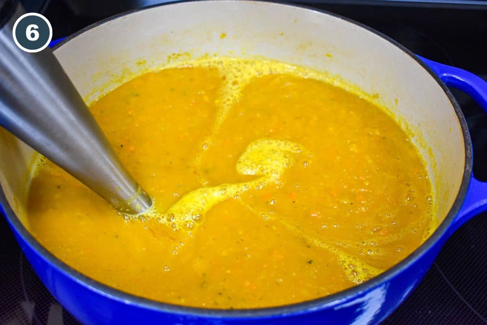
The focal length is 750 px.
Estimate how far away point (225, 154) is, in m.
0.492
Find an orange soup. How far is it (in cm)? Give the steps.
Position in the image: (241, 189)
Opposite edges: (31, 201), (428, 180)
Size in the image = sqrt((428 - 31)^2 + (201 - 180)^2) = 398 px
True size: about 24.5 cm
Depth = focal length * true size / size in the image = 750 * 24.5 / 398 = 46.2 cm
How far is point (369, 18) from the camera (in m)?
0.543
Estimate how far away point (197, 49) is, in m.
0.562
